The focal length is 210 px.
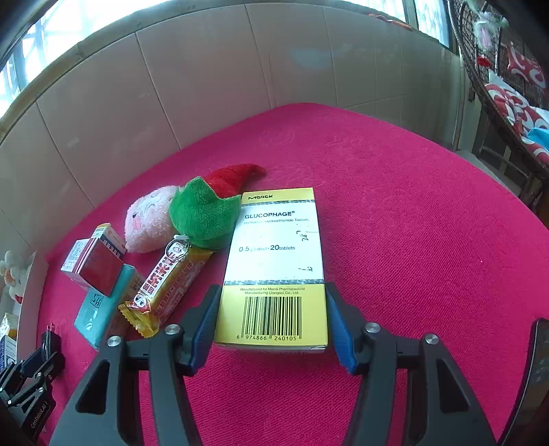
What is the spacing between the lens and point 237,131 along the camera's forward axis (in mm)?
320

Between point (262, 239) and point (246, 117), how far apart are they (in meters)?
0.322

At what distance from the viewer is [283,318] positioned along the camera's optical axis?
9.5cm

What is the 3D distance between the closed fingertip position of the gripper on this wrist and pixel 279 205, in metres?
0.059

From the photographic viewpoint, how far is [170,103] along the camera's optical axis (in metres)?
0.268

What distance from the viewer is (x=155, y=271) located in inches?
5.11

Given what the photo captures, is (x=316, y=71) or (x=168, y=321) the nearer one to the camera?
(x=168, y=321)

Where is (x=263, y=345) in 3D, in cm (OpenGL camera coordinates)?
(-0.4, -5.2, -8.8)

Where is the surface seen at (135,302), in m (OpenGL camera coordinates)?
(-0.091, -0.046, -0.115)

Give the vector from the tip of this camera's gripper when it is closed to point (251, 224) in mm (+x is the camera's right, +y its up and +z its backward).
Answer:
(-14, 42, -10)

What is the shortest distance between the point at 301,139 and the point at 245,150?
7.5 centimetres

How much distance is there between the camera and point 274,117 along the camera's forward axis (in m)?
0.333

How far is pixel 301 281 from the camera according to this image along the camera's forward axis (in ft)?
0.351

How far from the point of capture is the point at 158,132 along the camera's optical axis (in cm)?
28.7

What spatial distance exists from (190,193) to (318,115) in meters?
0.280

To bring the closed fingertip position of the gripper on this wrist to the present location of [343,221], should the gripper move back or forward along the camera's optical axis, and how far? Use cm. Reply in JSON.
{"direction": "forward", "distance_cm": 2.8}

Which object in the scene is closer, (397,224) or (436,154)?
(397,224)

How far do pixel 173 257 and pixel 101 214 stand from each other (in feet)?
0.790

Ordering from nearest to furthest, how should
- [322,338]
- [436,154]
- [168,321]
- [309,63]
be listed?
[322,338] → [168,321] → [436,154] → [309,63]

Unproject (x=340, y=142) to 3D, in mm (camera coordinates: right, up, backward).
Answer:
(85, 113, -236)

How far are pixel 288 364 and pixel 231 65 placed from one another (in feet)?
1.353

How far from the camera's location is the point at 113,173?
0.903 feet

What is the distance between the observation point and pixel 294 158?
228 mm

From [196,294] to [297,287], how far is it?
7.8 cm

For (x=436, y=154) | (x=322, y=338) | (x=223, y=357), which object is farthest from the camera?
(x=436, y=154)

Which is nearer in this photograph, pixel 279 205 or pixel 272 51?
pixel 279 205

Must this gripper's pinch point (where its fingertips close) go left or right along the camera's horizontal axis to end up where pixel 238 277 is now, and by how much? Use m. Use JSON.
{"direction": "left", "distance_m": 0.019}
